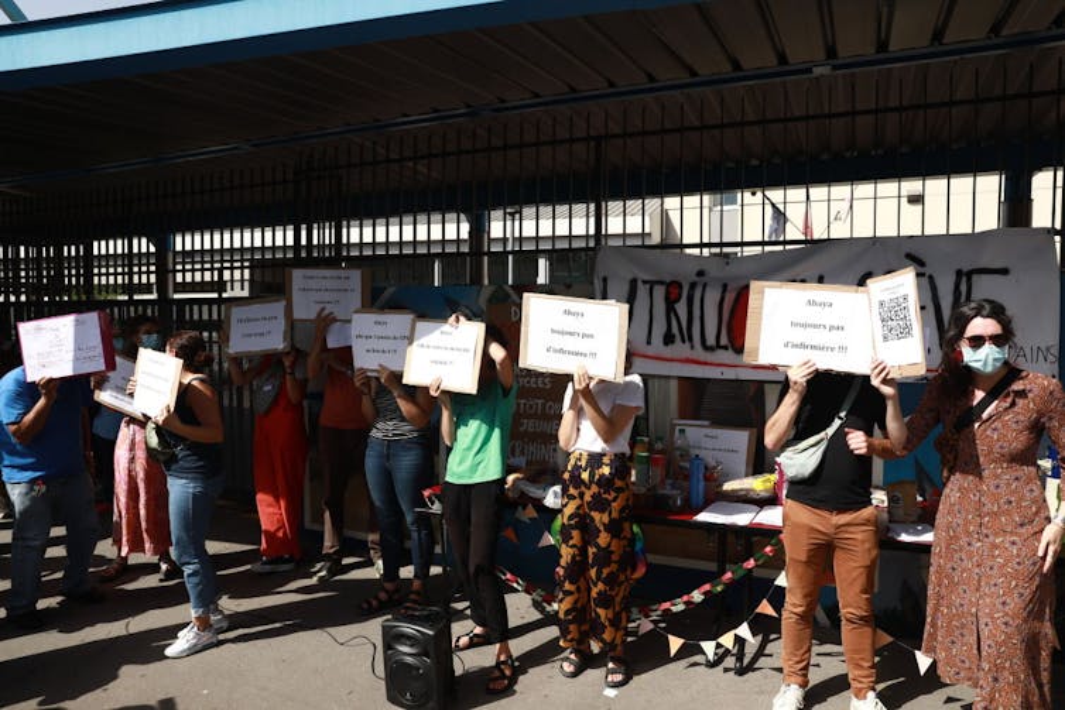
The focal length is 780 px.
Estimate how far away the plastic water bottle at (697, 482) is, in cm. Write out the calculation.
Edge pixels: (697, 454), (697, 510)
Actual size ≈ 36.9 cm
Size in pixels = 510 - 454 = 56 px
Depth = focal length × actual size / size in pixels = 780 × 36.9 / 56 = 514.0 cm
